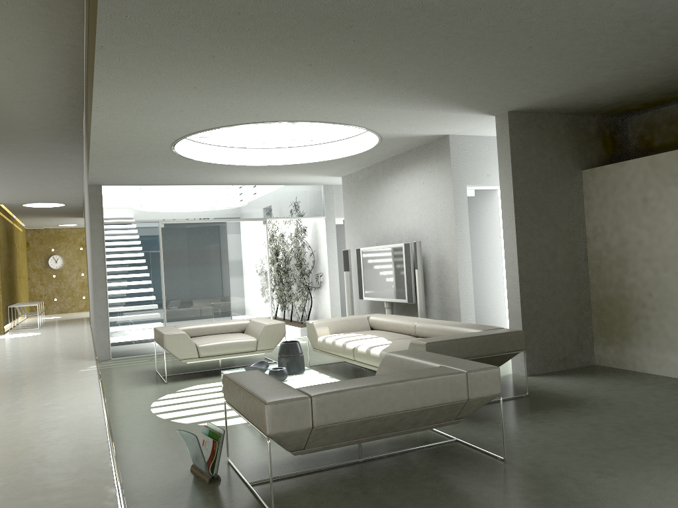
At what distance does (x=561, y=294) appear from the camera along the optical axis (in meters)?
6.16

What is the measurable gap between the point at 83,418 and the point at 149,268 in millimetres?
4275

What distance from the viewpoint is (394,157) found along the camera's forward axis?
814 cm

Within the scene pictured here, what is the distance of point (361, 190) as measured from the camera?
917 centimetres

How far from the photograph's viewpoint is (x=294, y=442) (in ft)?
10.2

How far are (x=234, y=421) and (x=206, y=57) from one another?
9.39ft

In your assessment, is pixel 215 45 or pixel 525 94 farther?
pixel 525 94

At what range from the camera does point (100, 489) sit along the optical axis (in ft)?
11.5

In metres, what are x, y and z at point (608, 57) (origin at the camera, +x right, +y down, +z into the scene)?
(2.05, -1.50, 4.48)

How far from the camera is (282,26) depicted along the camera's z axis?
3.54 meters

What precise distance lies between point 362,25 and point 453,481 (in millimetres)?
2733

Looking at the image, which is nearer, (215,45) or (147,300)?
(215,45)

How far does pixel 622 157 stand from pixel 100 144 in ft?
18.9

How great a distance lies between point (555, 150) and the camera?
622 cm

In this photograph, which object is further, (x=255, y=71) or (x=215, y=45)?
(x=255, y=71)

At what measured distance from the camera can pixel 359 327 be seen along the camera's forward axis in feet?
23.7

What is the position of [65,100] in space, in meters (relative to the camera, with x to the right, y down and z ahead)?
(-3.12, -1.75, 6.70)

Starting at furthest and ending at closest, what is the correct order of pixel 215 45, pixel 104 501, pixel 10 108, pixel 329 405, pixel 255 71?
pixel 10 108, pixel 255 71, pixel 215 45, pixel 104 501, pixel 329 405

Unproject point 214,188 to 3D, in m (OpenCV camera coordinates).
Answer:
(-2.07, -1.09, 9.79)

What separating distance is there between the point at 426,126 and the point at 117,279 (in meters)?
5.47

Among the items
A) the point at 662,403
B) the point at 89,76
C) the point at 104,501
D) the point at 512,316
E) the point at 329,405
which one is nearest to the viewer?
the point at 329,405

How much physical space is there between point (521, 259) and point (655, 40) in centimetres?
243

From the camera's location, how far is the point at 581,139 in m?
6.37
